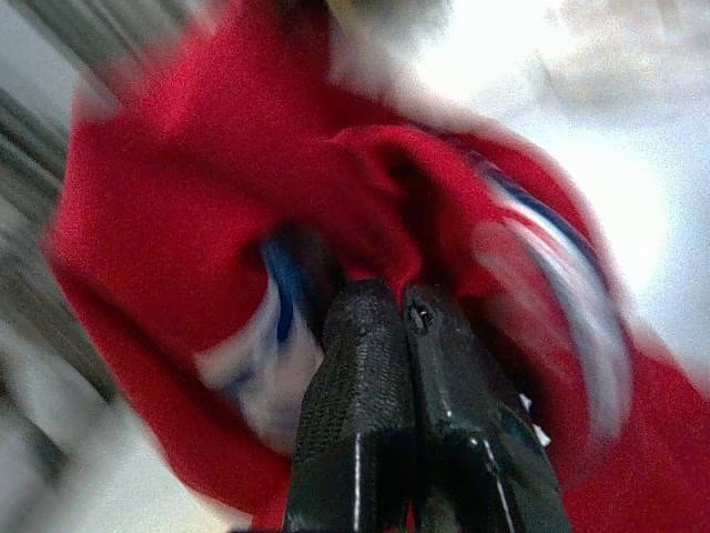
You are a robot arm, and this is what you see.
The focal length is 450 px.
1. What's the camera's distance to the red shirt near (222,200)? If something is missing from the image, reply "can't see it".
8.4 cm.
